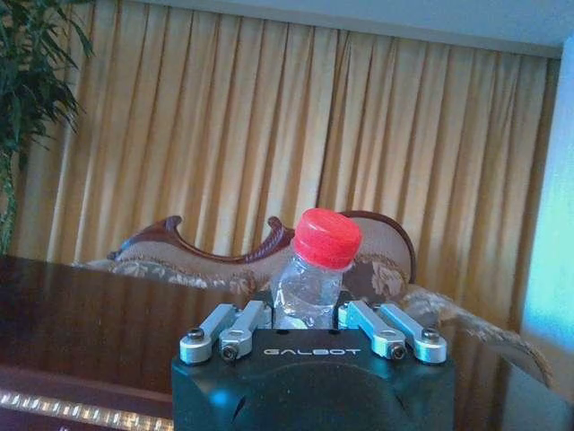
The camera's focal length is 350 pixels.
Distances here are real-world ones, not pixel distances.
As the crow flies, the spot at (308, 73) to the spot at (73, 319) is 2.4 meters.
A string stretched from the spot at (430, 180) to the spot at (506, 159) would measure 0.6 meters.
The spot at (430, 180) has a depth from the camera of 2.5 meters.
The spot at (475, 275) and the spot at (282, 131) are 1.7 meters apart.
